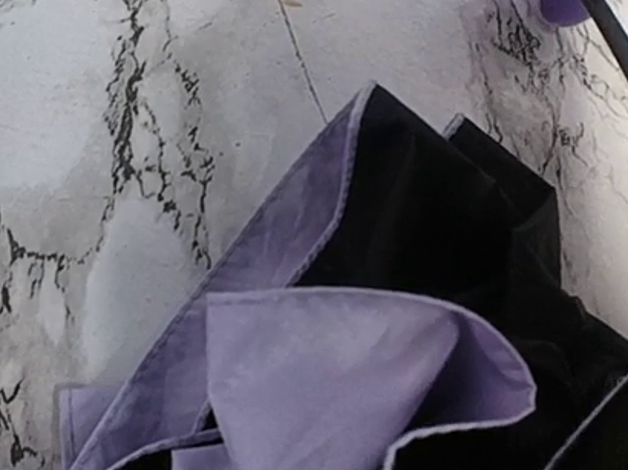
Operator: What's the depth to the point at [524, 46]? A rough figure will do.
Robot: approx. 152 mm
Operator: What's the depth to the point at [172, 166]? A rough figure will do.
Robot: approx. 113 mm
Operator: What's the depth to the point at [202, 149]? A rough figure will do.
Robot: approx. 115 mm
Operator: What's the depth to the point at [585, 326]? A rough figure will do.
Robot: approx. 115 mm
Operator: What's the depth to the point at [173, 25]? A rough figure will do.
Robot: approx. 125 mm
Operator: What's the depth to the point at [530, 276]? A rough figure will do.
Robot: approx. 113 mm
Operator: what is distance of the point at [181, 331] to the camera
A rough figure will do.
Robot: approx. 99 mm
